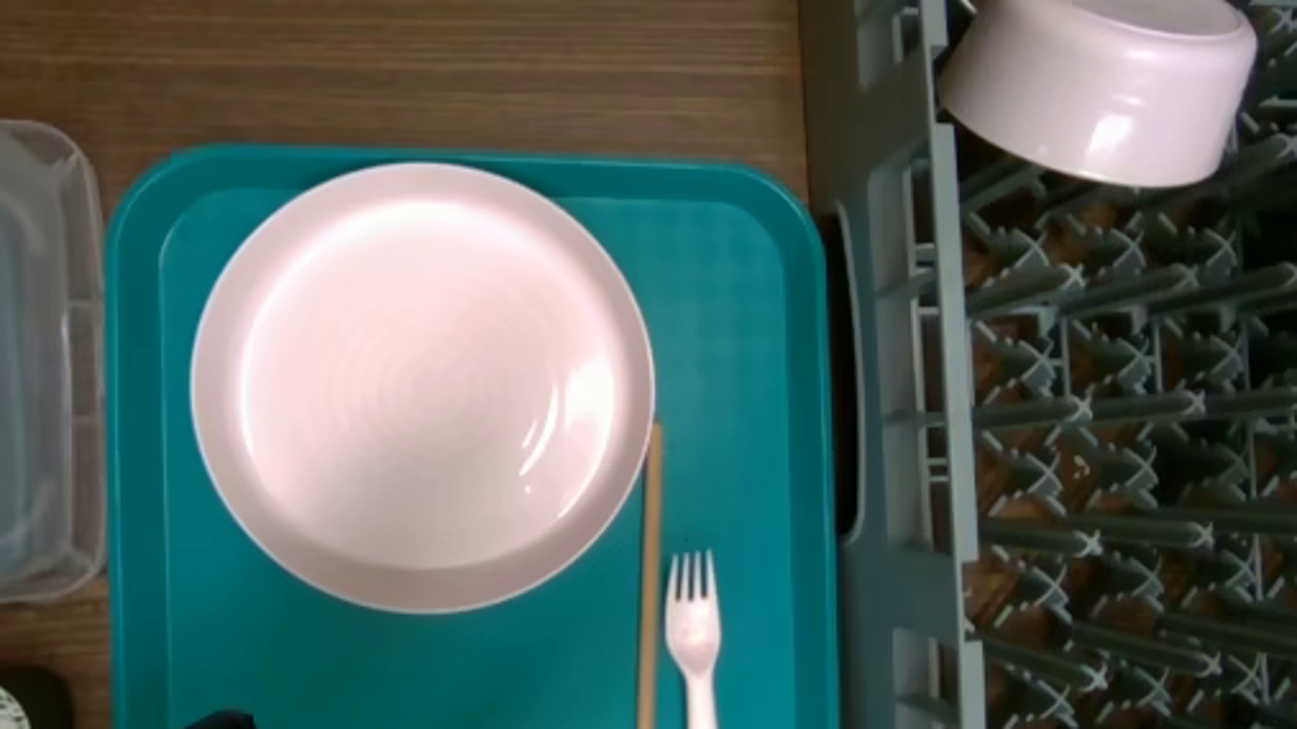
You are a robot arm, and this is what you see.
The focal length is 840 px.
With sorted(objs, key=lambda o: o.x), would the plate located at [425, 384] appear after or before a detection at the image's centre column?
before
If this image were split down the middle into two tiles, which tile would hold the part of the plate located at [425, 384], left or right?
left
